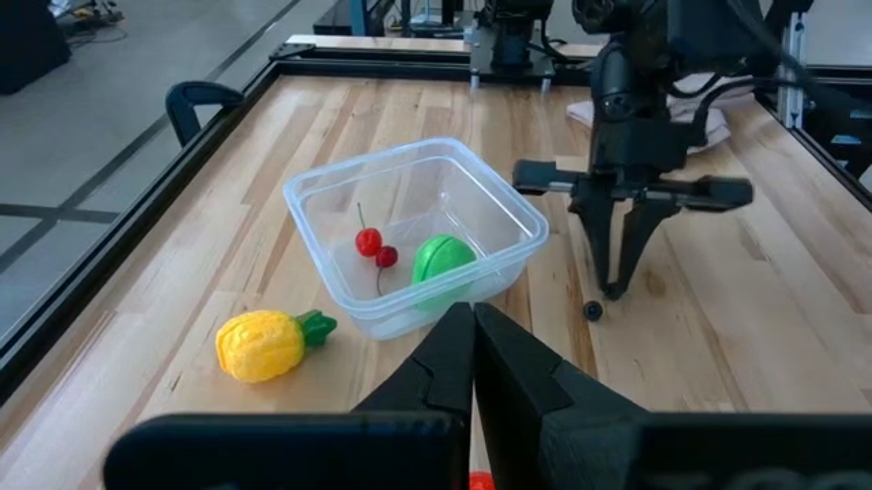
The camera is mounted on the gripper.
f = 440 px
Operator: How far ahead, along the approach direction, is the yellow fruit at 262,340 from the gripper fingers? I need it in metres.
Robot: About 0.154 m
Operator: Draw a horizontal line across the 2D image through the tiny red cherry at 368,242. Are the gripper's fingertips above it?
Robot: No
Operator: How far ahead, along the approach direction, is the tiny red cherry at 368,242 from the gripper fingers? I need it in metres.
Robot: About 0.269 m
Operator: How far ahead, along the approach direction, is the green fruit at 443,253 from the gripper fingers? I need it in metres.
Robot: About 0.221 m
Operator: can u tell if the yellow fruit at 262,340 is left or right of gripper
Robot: Left
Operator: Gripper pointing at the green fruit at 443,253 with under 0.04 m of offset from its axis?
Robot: No
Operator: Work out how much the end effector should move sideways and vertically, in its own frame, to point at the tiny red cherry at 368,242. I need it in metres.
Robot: Left by 0.073 m / down by 0.072 m
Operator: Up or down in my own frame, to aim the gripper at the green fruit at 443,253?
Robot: Down
